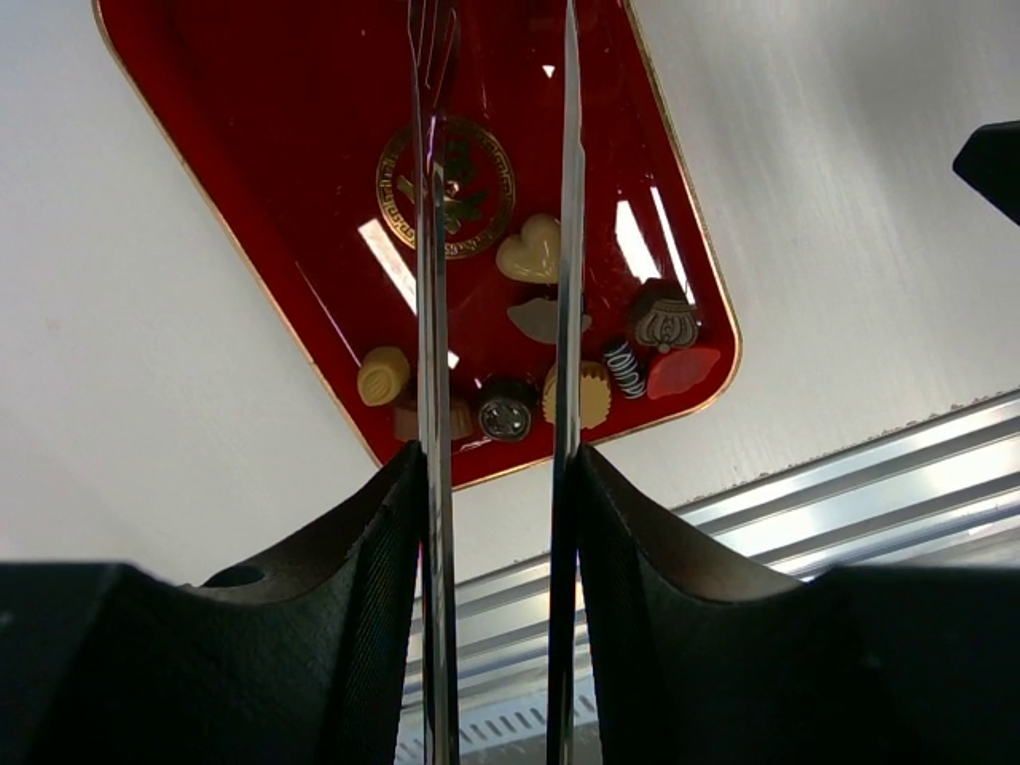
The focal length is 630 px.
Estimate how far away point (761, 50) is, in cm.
21.2
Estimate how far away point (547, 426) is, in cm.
27.6
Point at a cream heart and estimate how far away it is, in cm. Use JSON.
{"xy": [529, 255], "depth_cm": 24.1}
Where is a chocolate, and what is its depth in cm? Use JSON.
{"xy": [507, 399], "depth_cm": 26.7}
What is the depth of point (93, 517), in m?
0.35
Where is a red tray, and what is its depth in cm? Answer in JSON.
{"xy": [281, 99], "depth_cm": 23.5}
